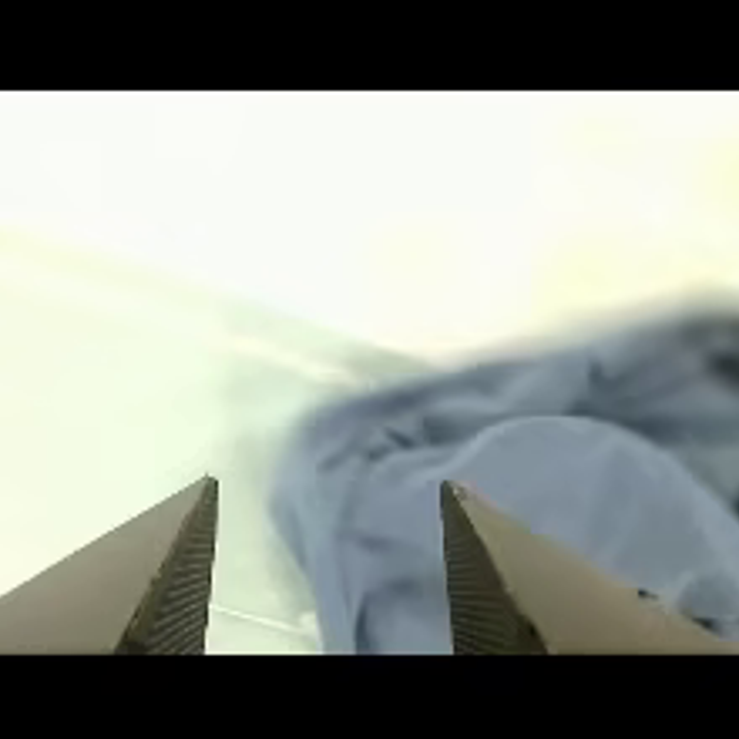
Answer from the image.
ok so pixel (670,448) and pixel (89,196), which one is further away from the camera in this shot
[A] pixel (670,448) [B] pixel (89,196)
A
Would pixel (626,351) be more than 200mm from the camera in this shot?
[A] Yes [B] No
A
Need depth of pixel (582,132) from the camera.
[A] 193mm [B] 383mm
B
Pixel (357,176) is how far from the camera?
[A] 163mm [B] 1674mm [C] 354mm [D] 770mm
C
